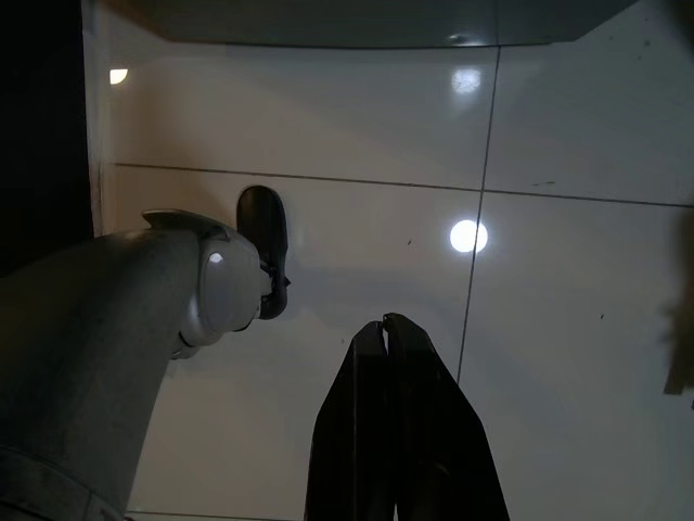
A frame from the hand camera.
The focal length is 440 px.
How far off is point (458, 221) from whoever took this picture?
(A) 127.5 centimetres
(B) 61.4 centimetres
B
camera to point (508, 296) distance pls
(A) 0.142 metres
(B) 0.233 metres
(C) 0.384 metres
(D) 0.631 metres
D
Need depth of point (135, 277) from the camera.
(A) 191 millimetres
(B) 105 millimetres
A
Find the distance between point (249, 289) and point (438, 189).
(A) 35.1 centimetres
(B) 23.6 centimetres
A
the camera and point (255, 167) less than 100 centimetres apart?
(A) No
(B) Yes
B
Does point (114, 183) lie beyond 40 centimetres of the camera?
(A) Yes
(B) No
A
